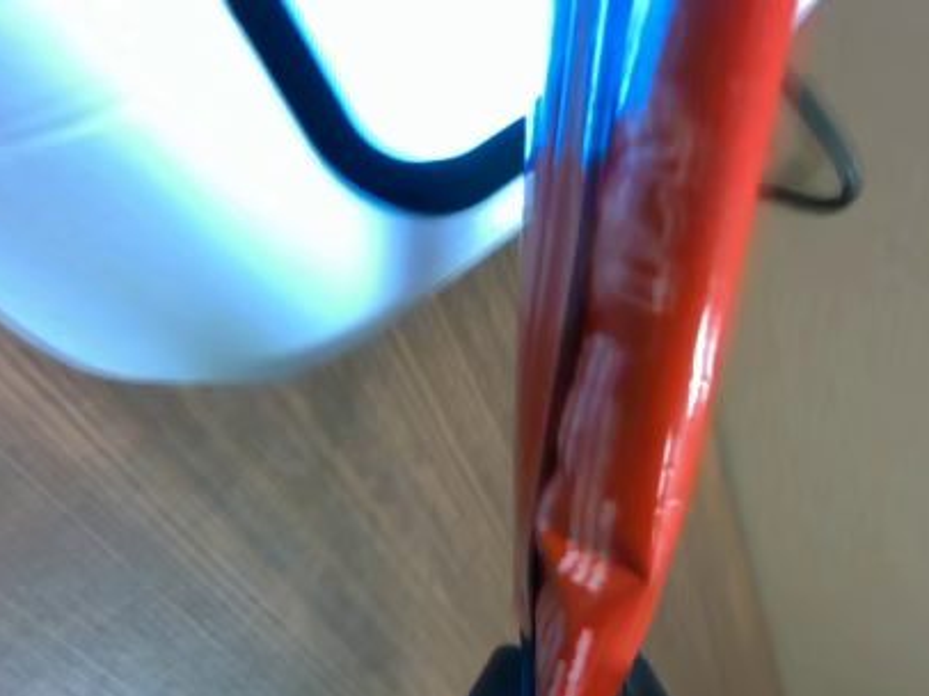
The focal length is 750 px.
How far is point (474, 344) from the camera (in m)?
0.187
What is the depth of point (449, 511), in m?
0.192
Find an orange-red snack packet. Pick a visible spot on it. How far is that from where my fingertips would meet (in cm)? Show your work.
Where the fingertips would meet: at (570, 682), depth ≈ 9.5 cm
Orange-red snack packet: at (653, 124), depth ≈ 5.9 cm
Forward = object depth - fingertip depth = 5.9 - 9.5 = -3.6 cm
Right of the fingertips ≈ 0.7 cm
Down from the fingertips ≈ -5.7 cm
Distance = √(forward² + right² + down²) = √((-3.6)² + 0.7² + (-5.7)²) = 6.8 cm
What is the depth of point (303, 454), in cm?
15.2
